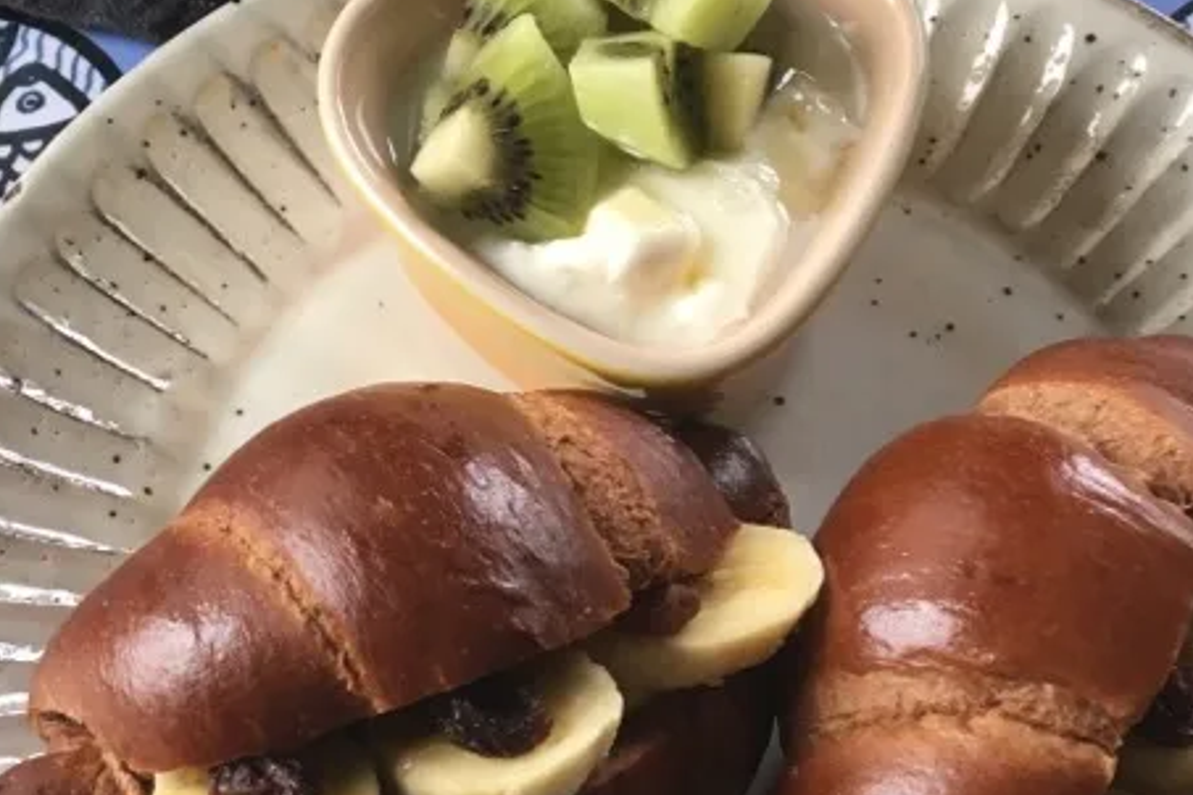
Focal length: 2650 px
### closest to cam between the croissant sandwich seen at <409, 693> and the yellow ceramic dish seen at <799, 35>?
the croissant sandwich

